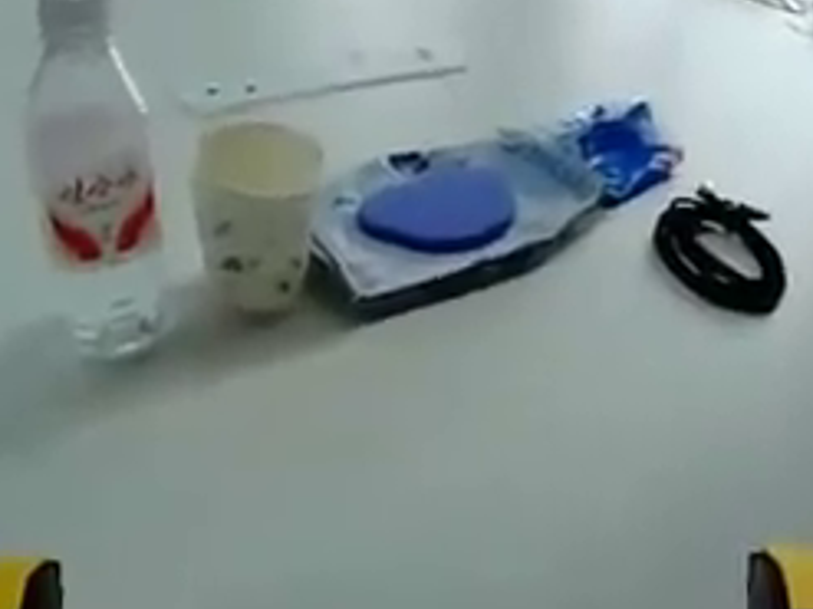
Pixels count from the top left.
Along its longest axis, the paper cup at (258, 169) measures 10 cm.
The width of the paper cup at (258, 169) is 5 cm.
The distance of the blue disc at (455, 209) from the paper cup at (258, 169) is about 14 cm.
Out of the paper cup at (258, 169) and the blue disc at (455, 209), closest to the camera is the paper cup.
